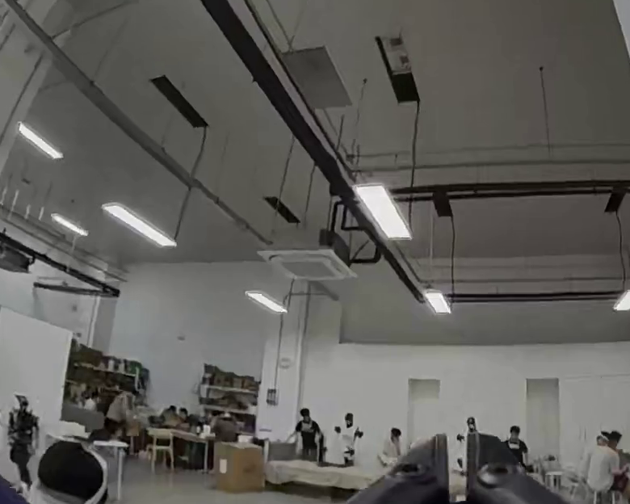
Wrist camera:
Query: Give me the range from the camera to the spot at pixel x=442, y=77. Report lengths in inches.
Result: 201.1
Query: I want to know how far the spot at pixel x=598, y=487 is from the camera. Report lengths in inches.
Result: 187.5
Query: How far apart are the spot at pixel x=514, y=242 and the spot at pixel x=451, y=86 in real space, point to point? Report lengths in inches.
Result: 178.1
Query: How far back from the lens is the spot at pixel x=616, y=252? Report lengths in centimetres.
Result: 804.2
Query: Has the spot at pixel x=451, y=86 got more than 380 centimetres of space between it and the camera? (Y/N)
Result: Y
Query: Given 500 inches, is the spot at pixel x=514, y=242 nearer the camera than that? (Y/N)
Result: Y
